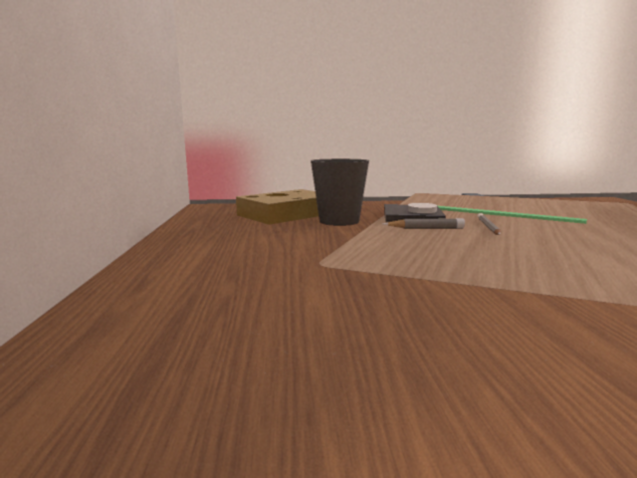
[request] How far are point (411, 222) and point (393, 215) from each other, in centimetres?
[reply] 5.3 cm
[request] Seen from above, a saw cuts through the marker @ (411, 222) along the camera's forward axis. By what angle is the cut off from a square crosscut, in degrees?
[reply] 0 degrees
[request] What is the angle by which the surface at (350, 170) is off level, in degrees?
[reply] 82 degrees
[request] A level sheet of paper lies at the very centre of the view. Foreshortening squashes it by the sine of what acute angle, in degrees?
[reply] 14 degrees
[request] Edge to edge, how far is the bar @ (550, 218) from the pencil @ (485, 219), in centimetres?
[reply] 4.3 cm
